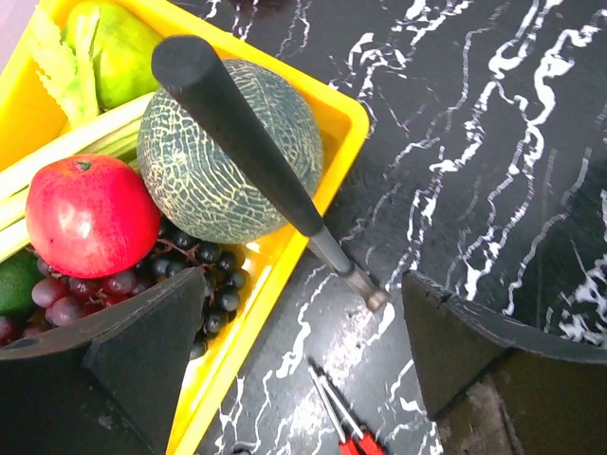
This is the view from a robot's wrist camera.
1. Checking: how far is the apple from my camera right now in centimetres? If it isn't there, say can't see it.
21.3cm
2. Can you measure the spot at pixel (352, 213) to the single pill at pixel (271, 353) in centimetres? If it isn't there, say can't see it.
can't see it
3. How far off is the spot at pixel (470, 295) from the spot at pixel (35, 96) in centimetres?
37.8cm
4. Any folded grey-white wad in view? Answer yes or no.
no
